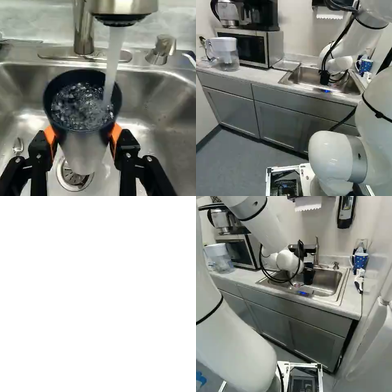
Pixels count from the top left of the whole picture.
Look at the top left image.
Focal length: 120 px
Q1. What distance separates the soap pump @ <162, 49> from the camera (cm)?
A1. roughly 31.6 cm

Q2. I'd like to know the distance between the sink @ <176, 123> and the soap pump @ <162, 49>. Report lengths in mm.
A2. roughly 186 mm

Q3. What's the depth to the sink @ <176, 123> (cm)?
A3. roughly 33.9 cm

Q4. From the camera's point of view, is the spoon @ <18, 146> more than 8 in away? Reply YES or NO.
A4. YES

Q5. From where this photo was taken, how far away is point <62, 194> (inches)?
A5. roughly 12.3 in

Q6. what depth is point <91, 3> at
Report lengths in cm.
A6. roughly 8.6 cm

